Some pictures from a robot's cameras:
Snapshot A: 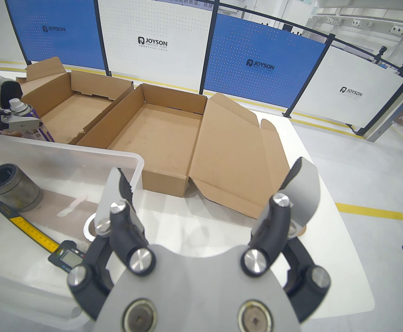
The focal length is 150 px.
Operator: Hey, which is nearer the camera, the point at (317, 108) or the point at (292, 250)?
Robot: The point at (292, 250).
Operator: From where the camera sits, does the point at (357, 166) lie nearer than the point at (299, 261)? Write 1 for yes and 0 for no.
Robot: 0
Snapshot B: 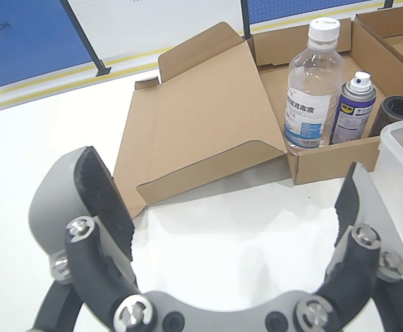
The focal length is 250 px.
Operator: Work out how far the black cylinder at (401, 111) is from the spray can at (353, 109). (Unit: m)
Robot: 0.07 meters.
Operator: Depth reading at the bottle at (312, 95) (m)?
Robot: 0.26 meters.
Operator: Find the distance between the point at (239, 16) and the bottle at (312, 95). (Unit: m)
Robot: 2.35 meters.
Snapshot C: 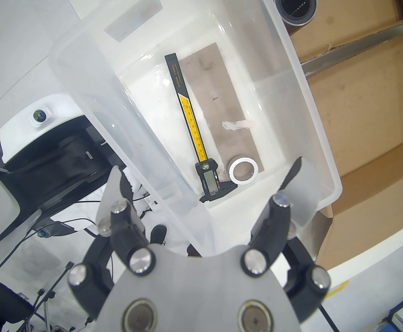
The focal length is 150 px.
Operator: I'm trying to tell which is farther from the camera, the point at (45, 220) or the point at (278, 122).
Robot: The point at (45, 220).
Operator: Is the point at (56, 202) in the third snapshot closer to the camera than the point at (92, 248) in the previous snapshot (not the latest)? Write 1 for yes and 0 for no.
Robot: 0
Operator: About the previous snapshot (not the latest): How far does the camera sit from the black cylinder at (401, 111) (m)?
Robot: 0.29 meters.
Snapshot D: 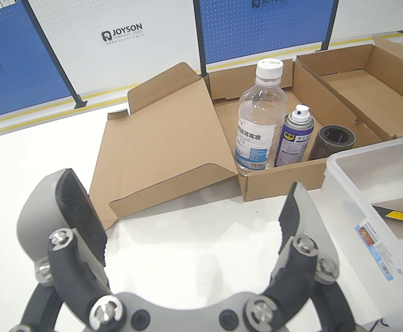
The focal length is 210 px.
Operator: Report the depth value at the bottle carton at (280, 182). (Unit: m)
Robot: 0.32 meters.
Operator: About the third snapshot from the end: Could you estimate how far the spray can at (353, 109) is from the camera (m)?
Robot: 0.29 meters.
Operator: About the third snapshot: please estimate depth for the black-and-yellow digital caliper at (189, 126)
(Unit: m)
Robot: 0.23 meters.
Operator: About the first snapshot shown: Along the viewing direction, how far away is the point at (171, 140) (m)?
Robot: 0.40 meters.
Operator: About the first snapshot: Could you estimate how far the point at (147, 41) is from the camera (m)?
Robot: 1.97 meters.
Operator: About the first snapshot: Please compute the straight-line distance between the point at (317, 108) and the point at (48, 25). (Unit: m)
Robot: 4.20 meters.
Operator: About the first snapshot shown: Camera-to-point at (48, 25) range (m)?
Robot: 1.83 meters.
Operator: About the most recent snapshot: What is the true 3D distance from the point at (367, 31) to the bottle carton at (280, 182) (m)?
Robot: 3.23 meters.
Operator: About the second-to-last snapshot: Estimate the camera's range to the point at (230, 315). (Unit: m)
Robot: 0.04 meters.
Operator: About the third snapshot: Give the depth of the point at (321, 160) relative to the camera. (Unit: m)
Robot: 0.17 meters.
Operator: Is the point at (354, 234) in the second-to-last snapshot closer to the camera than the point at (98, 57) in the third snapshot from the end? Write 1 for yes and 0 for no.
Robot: 1
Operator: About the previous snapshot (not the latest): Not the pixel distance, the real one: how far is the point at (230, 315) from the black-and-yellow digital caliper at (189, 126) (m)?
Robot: 0.21 meters.
